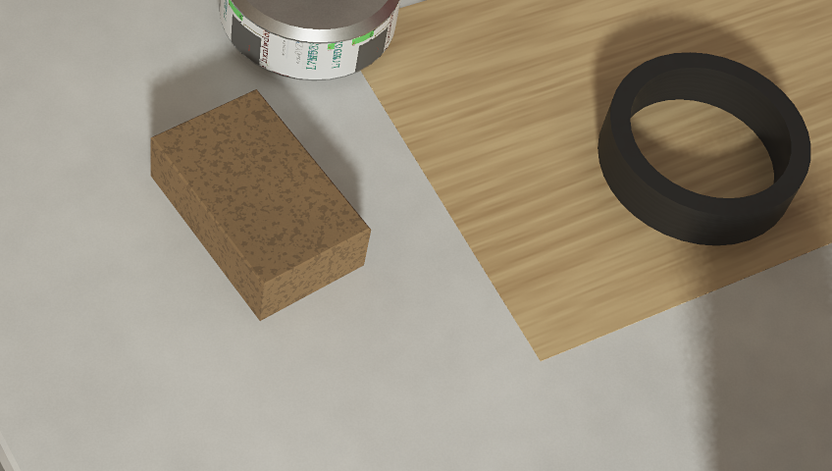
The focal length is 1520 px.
- measured depth of the spot at pixel [685, 469]: 62 centimeters
- the box located at [258, 203] distance from viewpoint: 63 centimeters
- the spot at pixel [710, 445] z-depth: 63 centimeters
- the spot at pixel [331, 273] camera depth: 64 centimeters
